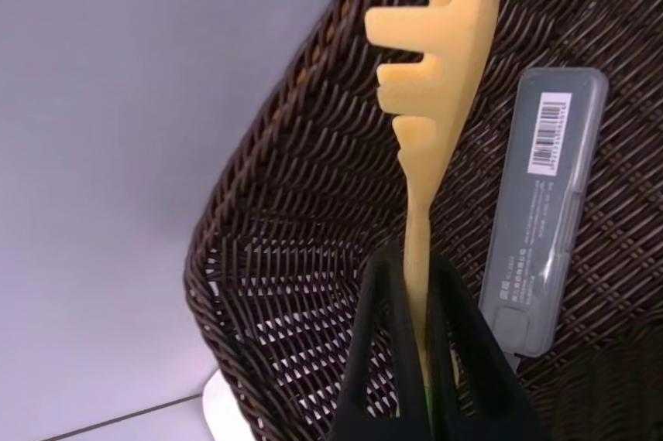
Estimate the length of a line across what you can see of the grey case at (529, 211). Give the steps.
Actual size ≈ 3.6 cm
Endpoints: (496, 206), (579, 221)
Size in the image = sqrt((579 - 496)^2 + (221 - 206)^2) = 84 px
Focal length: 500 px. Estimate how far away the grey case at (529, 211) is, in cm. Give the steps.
Distance = focal length * actual size / size in the image = 500 * 3.6 / 84 = 21.4 cm
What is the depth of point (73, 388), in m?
0.35
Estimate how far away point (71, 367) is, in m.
0.33
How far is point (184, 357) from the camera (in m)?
0.40
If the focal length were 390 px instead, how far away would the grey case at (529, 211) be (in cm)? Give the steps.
Distance = focal length * actual size / size in the image = 390 * 3.6 / 84 = 16.7 cm
